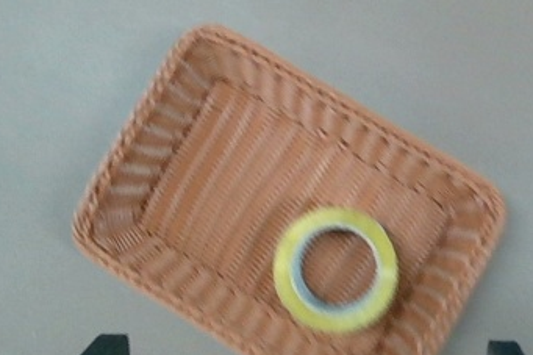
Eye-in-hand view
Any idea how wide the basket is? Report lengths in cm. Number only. 24.5
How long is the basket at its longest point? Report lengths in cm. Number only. 35.0
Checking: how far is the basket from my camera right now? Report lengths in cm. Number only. 59.6
